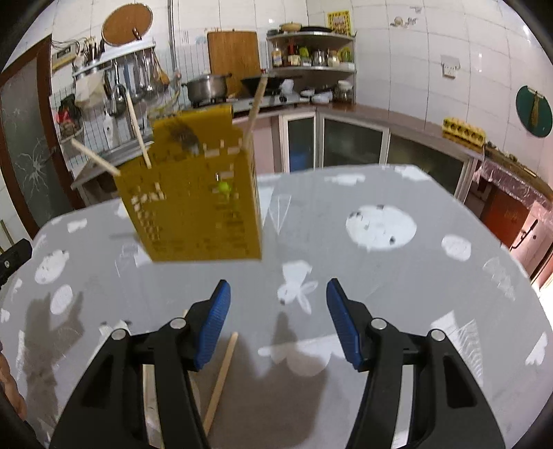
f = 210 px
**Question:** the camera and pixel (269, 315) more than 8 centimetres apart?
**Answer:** yep

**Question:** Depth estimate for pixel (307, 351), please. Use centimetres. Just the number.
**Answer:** 15.8

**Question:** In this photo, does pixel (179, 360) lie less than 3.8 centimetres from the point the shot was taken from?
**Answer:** nope

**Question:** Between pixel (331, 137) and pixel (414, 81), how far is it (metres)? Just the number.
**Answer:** 0.847

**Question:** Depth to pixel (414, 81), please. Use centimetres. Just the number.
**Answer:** 105.6

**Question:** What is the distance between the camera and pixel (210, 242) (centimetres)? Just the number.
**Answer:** 23.2

